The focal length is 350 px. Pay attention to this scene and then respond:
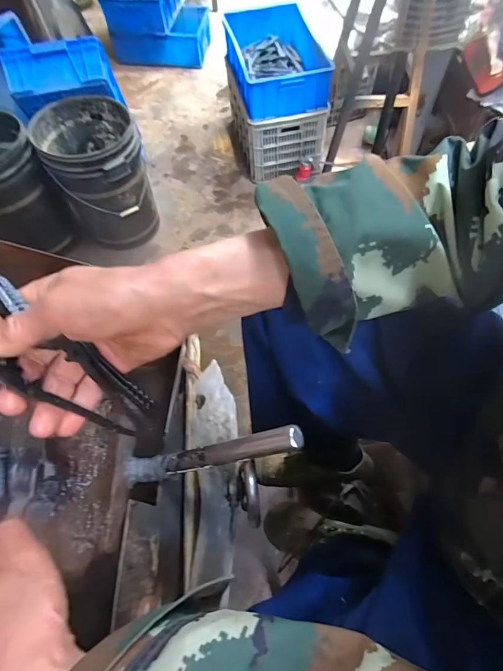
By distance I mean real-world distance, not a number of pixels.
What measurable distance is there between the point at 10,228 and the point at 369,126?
1756 millimetres

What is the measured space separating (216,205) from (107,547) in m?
1.806

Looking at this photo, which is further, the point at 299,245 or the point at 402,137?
the point at 402,137

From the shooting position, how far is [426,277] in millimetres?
280

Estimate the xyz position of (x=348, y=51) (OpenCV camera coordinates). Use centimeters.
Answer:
(45.0, -124.8, 179.6)

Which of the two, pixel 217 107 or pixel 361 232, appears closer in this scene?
pixel 361 232

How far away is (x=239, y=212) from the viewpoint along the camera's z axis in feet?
6.127

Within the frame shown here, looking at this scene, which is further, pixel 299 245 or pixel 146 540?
pixel 146 540

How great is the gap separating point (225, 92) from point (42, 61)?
3.820ft

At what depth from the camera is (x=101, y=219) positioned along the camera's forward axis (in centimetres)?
168.7

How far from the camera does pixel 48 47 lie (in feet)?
5.002

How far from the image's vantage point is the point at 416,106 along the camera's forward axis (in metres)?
1.688

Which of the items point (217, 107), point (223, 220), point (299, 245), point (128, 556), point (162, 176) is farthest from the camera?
point (217, 107)

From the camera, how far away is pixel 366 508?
562 mm

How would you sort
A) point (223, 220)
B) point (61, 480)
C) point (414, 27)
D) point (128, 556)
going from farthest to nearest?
point (223, 220)
point (414, 27)
point (61, 480)
point (128, 556)

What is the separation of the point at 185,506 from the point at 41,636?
214 millimetres

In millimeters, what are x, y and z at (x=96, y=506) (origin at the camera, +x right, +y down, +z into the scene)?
(-139, 156, 305)

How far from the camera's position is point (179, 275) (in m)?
0.250

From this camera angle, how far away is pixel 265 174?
6.260 ft

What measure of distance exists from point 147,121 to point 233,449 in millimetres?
2450

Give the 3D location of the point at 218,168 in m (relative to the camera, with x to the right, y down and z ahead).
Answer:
(-0.163, -0.855, 2.059)

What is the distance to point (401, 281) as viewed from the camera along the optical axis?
0.275m

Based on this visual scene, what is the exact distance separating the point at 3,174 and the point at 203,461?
1568 millimetres
